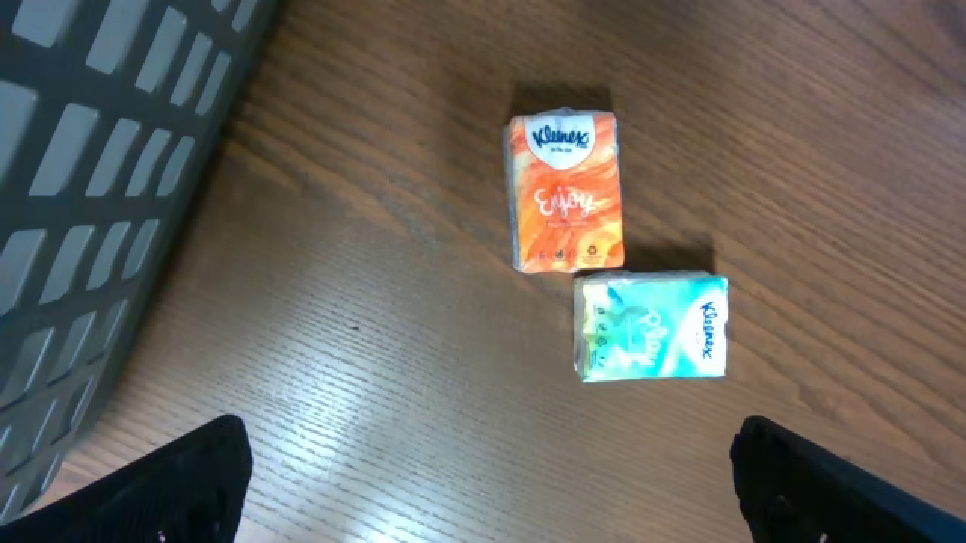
**what's the camera-frame offset from the orange Kleenex pack seen at [562, 141] to the pale green packet seen at [649, 315] (left/right, up/down, forward/back)? I need it in millimeters.**
right 43 mm, then down 82 mm, then forward 7 mm

**Estimate the width of the pale green packet: is it above 100 mm?**
no

**Is the gripper opening of 130 mm too narrow to fit around the orange Kleenex pack?**
no

